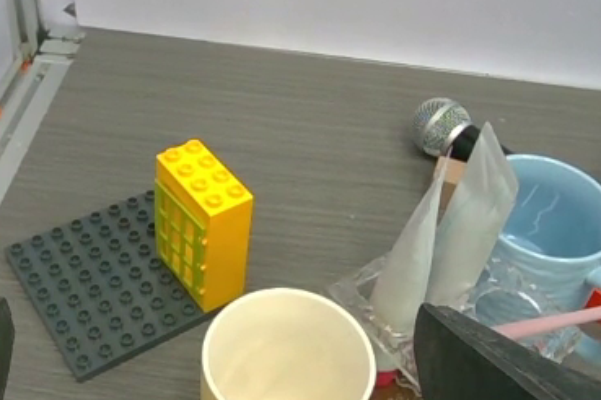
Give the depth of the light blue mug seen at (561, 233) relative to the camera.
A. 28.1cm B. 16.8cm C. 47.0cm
C.
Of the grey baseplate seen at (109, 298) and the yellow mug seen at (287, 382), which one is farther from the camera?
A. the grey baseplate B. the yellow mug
A.
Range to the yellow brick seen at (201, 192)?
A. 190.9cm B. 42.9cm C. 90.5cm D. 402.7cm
B.
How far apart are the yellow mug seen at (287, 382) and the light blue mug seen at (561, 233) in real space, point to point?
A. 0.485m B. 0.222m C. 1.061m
B.
